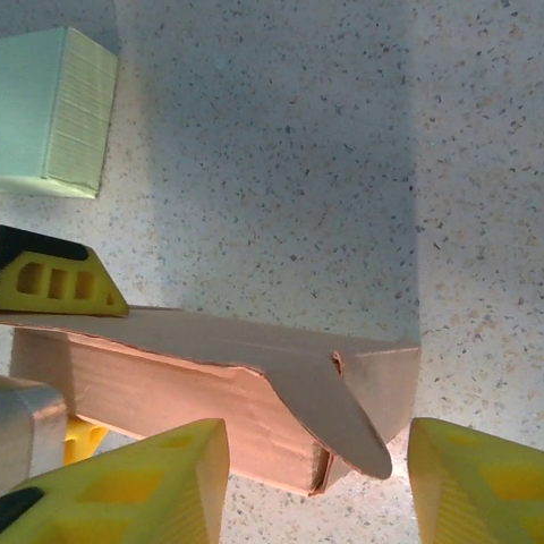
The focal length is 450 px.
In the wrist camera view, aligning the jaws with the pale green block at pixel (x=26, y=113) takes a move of 0.194 meters left and 0.040 meters up.
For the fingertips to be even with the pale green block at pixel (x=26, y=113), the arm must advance 0.244 meters.
